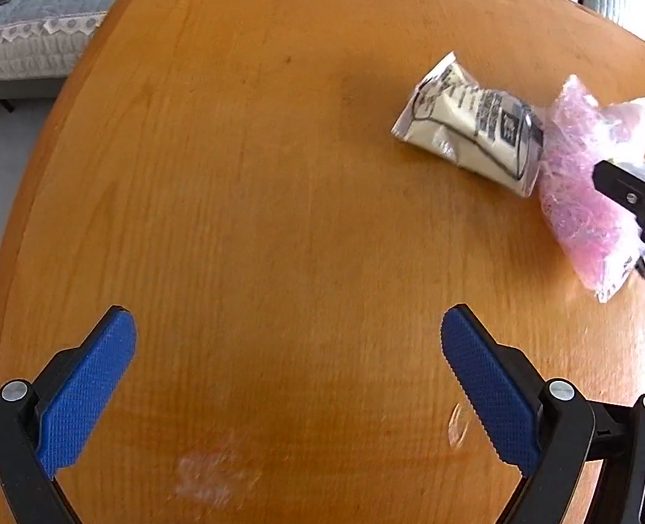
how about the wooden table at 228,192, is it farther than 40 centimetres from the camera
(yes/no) no
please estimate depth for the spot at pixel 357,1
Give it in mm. Roughly 264 millimetres.
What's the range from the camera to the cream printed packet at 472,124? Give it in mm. I'd say 201 millimetres.
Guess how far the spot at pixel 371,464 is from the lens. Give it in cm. Around 16.6 centimetres.
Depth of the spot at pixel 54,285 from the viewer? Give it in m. Close to 0.168 metres.
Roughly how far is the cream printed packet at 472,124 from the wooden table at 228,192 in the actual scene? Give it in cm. My estimate is 14.7 centimetres.
